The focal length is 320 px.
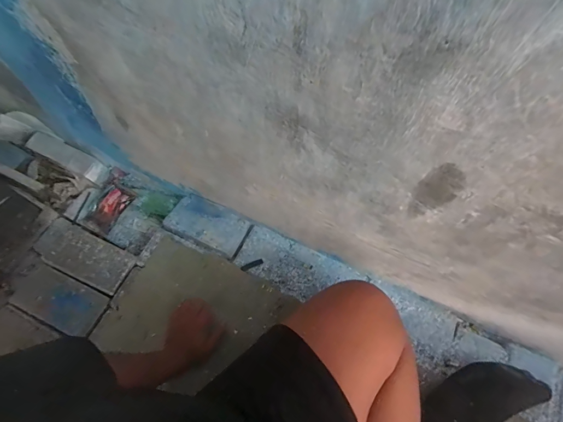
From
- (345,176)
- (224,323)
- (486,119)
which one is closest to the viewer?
(486,119)

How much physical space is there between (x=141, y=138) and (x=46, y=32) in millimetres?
258

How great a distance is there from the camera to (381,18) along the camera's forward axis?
28.9 centimetres

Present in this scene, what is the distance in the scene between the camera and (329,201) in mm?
588

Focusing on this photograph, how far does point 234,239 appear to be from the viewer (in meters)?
0.822

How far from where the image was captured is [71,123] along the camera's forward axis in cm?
90.4

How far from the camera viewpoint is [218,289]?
2.464 ft

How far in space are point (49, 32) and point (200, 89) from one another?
30.1 cm

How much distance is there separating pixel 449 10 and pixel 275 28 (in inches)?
6.69

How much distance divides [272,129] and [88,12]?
314 mm

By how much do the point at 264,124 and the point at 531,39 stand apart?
32.8 centimetres

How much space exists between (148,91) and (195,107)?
0.315ft

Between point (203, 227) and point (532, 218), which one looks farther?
point (203, 227)

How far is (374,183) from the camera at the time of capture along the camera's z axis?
48.9 cm

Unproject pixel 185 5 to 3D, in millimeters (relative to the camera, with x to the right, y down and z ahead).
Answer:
(-112, -241, 375)

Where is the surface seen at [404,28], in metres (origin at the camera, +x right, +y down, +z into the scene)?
(0.111, -0.164, 0.288)

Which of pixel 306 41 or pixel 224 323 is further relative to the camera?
pixel 224 323

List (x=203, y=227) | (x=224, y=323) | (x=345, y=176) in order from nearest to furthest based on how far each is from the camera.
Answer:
(x=345, y=176)
(x=224, y=323)
(x=203, y=227)

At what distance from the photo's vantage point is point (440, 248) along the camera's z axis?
55.3 centimetres

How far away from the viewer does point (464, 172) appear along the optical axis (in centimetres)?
39.1

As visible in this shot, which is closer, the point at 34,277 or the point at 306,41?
the point at 306,41

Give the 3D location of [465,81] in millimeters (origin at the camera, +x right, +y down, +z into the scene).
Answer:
(174, -123, 302)

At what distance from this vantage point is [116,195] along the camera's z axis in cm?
86.9
